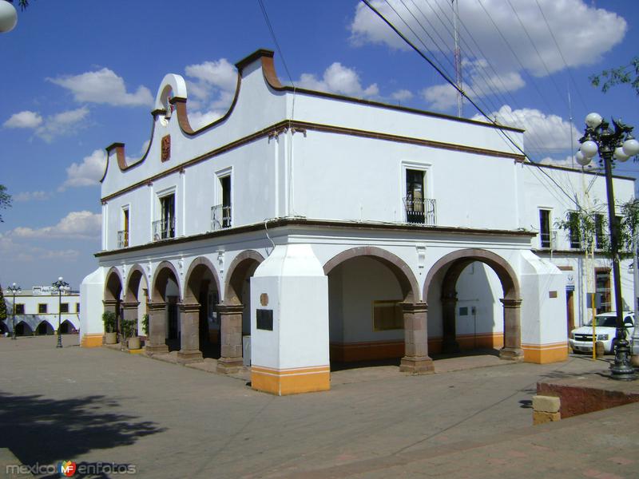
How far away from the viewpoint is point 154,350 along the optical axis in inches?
886

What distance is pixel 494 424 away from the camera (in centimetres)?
1055

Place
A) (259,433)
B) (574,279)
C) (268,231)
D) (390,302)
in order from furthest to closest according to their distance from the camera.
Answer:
(574,279), (390,302), (268,231), (259,433)

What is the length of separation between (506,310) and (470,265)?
12.2 ft

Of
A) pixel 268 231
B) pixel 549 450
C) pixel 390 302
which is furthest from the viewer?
pixel 390 302

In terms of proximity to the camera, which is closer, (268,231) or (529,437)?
(529,437)

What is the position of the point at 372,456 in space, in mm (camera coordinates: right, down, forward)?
(721, 2942, 8398)

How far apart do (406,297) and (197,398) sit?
6.29m

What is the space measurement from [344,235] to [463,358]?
6.98 meters

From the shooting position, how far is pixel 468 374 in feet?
55.6

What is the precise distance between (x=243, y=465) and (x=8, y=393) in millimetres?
9593

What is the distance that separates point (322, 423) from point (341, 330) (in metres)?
8.25

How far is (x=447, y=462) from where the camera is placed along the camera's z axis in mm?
6637

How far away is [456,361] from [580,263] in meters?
9.37

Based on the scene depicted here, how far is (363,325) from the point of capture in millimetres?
19578

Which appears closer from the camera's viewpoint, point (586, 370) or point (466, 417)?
point (466, 417)

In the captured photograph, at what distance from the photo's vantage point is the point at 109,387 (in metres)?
15.9

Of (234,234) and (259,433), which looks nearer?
(259,433)

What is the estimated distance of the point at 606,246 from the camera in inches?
930

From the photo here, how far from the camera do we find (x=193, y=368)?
63.6ft

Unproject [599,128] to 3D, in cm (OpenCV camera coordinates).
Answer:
(603, -240, 1333)

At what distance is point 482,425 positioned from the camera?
10.4 meters

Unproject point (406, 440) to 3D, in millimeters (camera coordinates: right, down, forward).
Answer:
(1322, 3065, 9445)
